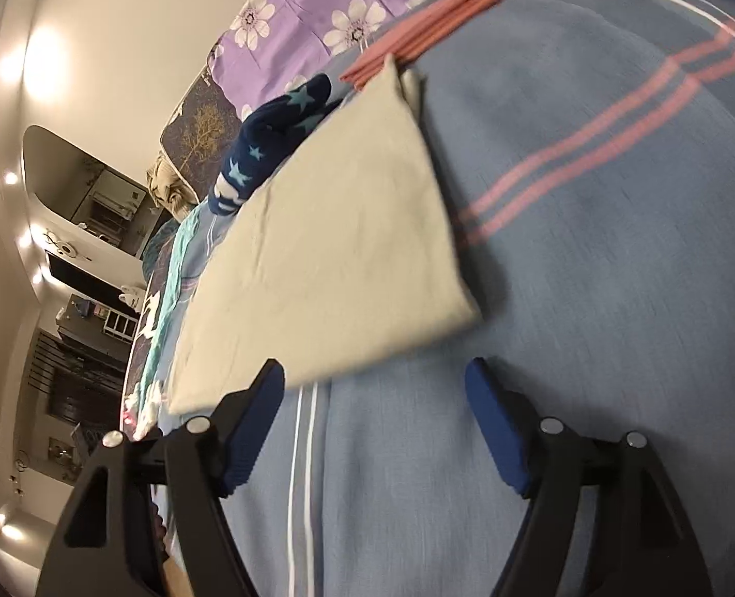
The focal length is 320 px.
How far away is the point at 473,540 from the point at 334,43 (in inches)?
44.30

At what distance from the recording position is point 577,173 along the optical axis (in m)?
0.097

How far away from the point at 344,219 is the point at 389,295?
78 millimetres

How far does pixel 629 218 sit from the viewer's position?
78mm

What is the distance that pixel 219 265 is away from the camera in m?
0.423

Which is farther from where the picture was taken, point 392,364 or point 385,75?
point 385,75

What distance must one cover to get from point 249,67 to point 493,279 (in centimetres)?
125.6

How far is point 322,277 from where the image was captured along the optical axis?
194mm

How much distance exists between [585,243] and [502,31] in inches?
7.33

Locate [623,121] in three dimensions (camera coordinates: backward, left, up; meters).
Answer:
(-0.081, -0.103, 0.069)

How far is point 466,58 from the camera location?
0.178 m

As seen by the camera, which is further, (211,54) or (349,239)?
(211,54)

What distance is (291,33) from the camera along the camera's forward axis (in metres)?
0.766

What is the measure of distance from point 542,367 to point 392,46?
33.6 cm

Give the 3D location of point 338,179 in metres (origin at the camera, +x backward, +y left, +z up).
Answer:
(-0.229, 0.022, 0.090)

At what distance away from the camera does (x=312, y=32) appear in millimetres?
752

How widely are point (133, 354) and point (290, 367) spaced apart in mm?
1076

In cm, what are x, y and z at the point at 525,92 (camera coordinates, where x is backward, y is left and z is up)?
(-12.4, -8.2, 10.6)

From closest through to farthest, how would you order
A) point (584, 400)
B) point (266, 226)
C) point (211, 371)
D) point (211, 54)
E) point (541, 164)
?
point (584, 400)
point (541, 164)
point (211, 371)
point (266, 226)
point (211, 54)

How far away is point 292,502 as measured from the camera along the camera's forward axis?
0.475 feet

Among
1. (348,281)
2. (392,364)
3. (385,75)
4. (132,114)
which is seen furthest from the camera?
(132,114)

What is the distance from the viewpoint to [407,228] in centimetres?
15.0

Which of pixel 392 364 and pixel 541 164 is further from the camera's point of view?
pixel 392 364
